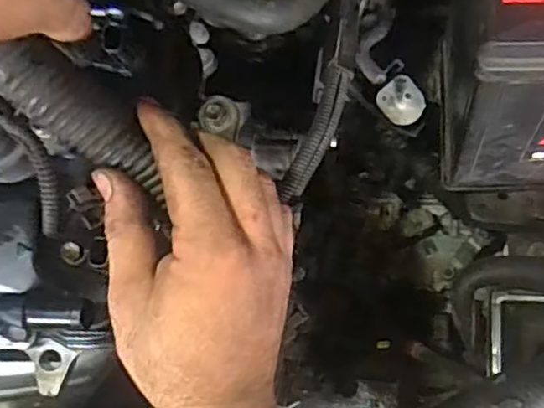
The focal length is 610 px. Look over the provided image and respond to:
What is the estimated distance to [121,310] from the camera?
27.2 centimetres

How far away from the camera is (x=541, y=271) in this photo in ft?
1.35

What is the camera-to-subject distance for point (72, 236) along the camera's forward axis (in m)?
0.35

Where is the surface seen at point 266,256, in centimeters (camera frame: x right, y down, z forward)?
(-0.1, 2.4, 26.8)

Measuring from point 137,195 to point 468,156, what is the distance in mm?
222

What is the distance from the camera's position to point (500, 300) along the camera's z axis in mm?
435

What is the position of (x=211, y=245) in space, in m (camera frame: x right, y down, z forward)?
(-0.023, 0.018, 0.253)

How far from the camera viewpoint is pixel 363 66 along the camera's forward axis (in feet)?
1.70

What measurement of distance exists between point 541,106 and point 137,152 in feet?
0.70

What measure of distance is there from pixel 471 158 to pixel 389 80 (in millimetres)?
136

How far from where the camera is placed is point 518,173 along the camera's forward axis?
422 millimetres

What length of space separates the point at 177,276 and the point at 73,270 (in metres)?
0.12

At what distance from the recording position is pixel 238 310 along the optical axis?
10.13 inches

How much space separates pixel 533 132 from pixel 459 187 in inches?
3.84

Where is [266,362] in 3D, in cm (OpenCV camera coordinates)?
(-0.2, 7.2, 27.6)

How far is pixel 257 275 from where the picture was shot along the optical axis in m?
0.26

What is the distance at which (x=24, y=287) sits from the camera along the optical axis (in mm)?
353
